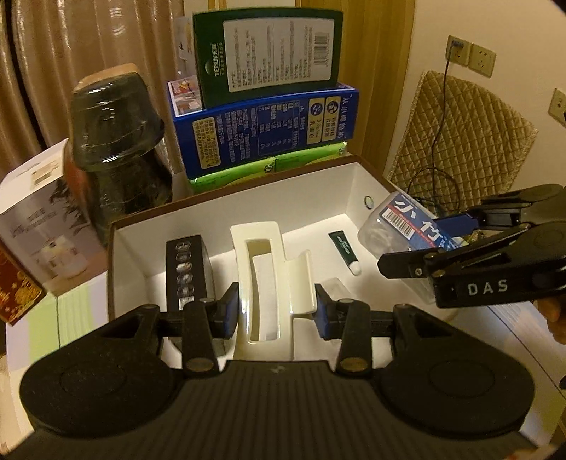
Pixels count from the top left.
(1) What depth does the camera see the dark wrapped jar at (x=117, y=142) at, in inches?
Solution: Around 9.1in.
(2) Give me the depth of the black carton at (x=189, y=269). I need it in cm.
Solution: 26.9cm from the camera.
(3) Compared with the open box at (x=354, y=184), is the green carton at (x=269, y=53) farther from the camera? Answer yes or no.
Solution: no
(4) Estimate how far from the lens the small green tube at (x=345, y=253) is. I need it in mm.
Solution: The small green tube at (x=345, y=253) sits about 378mm away.
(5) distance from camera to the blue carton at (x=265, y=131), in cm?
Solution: I'd estimate 35.0cm.
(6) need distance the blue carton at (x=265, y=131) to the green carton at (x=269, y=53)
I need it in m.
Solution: Straight line: 0.110m.
